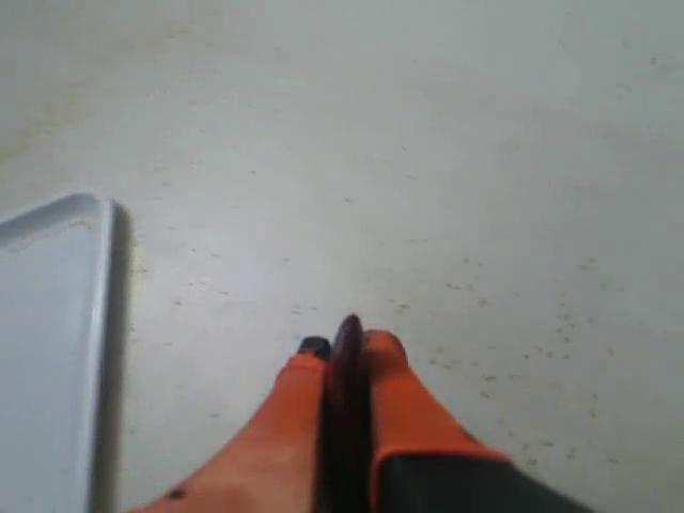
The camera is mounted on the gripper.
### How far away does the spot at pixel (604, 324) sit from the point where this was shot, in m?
~0.200 m

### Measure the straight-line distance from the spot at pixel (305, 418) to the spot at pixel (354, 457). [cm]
~1.4 cm

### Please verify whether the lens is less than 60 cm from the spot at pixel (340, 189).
Yes

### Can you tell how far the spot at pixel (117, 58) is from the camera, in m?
~0.433 m

